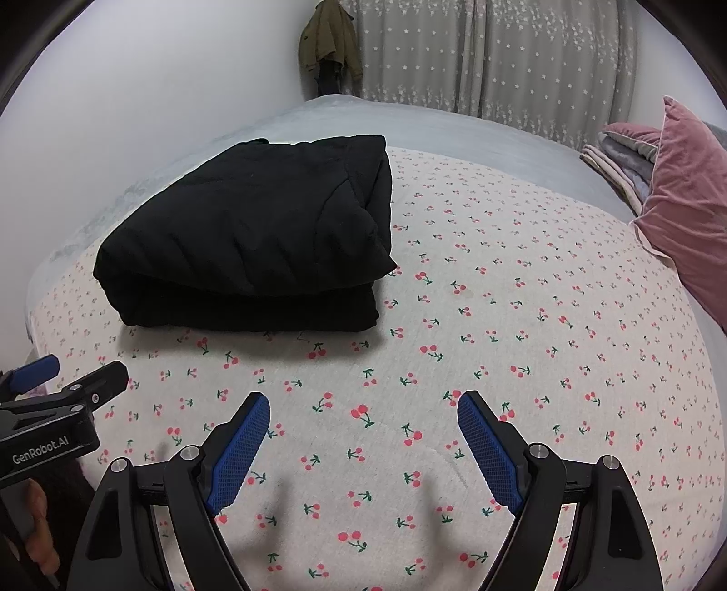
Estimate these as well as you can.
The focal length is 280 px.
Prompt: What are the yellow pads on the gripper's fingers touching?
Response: The pads are blue, and they aren't touching anything.

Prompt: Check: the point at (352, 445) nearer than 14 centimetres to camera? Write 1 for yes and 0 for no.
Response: 0

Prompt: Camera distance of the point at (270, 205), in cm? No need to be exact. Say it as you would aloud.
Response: twenty centimetres

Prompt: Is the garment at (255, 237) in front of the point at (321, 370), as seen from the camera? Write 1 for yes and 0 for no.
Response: 1

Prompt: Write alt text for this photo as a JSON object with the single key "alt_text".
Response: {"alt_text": "A robot gripper reaches over a bed with a cherry-print sheet, where a folded black cloth item lies."}

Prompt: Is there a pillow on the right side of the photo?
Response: Yes, a pink pillow is at the right edge.

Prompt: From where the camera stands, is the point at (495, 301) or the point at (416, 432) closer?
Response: the point at (416, 432)

